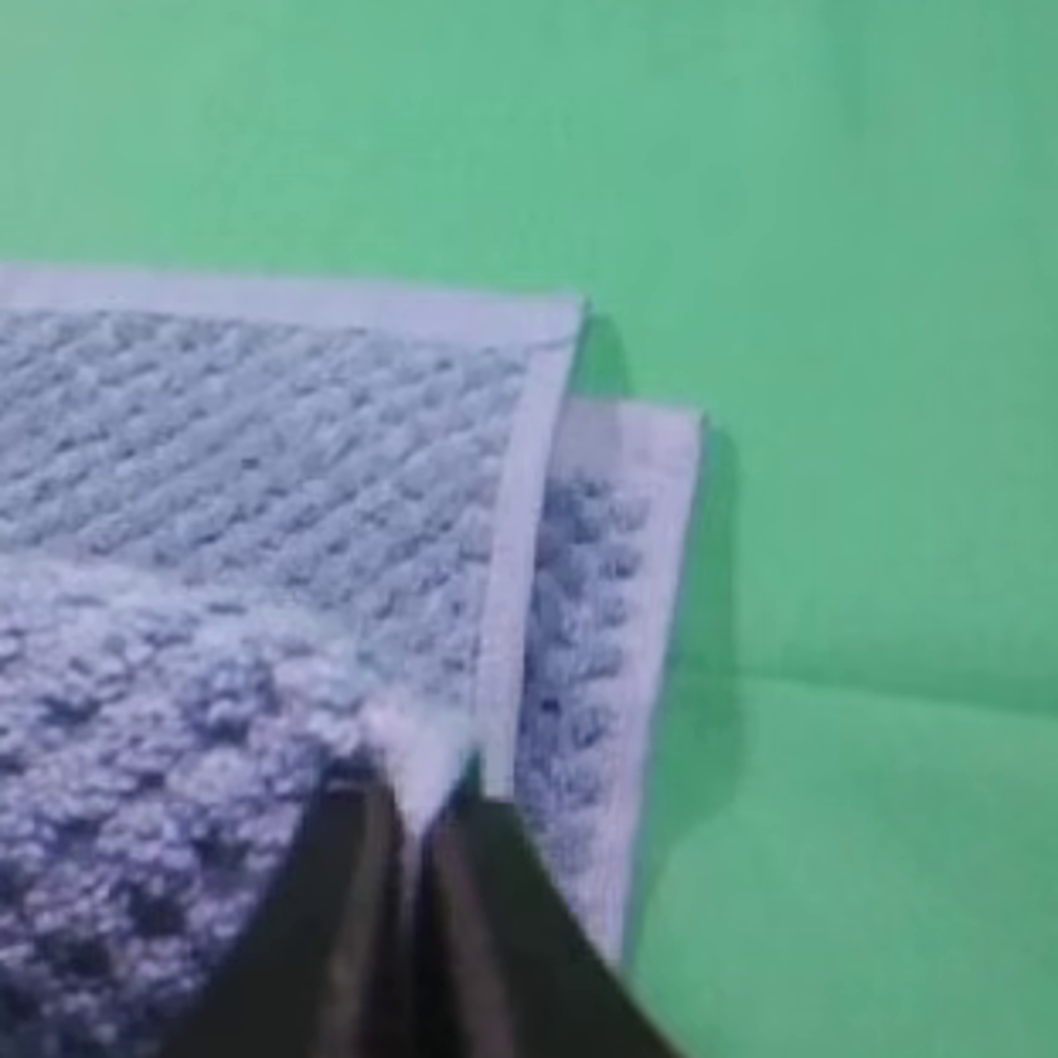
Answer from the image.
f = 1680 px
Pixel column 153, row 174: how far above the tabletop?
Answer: Its height is 0.0 in.
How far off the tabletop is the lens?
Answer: It's 10.6 in up.
